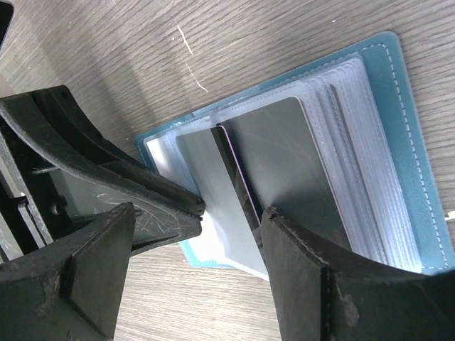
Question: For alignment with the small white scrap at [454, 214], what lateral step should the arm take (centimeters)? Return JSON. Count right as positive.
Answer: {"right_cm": 10.7}

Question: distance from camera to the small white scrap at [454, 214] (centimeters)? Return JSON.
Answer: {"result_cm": 12.5}

